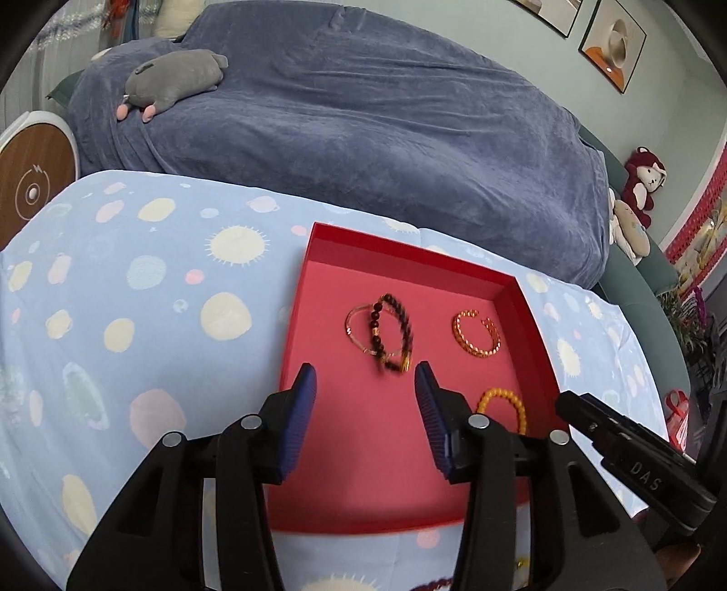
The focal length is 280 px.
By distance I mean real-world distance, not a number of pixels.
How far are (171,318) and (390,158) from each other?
70.0 centimetres

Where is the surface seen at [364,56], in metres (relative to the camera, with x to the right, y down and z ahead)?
(0.002, -0.954, 0.813)

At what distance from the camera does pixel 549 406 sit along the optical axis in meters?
0.21

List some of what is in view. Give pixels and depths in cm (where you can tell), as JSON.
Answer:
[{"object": "thin gold bangle", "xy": [357, 327]}, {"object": "spotted cloth", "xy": [136, 295], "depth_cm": 19.6}, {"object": "dark beaded bracelet", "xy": [393, 331]}, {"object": "red box", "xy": [410, 254], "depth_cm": 27.9}]

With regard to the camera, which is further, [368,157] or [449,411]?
[368,157]

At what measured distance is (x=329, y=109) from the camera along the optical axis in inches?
33.05

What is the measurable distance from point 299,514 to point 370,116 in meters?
1.08

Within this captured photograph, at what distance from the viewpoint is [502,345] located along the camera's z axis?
0.952 ft

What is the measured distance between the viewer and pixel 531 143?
96.4 cm

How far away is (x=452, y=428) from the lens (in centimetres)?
7.2

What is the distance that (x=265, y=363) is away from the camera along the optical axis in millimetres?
204

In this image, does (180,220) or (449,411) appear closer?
(449,411)

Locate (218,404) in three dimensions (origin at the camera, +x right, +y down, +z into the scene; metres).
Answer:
(-0.104, 0.078, 0.171)

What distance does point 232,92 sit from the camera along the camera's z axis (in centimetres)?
79.0

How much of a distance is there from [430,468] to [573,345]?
320 millimetres

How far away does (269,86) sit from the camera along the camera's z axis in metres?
0.84

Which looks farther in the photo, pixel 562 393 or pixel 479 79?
pixel 479 79

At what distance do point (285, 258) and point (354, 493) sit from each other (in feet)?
0.74
